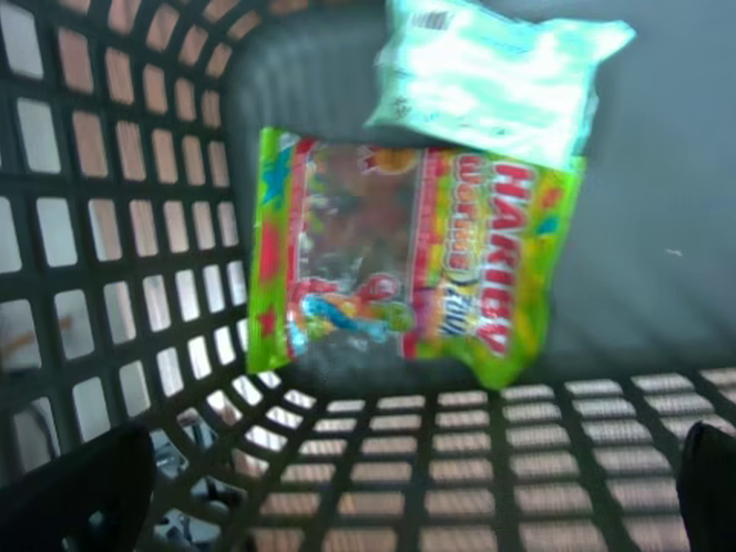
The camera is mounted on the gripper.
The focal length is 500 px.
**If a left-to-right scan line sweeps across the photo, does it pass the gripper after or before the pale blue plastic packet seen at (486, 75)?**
before

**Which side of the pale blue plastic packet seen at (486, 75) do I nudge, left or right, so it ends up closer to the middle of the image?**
right

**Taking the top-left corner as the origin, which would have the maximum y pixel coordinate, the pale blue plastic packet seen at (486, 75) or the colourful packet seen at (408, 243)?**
the colourful packet

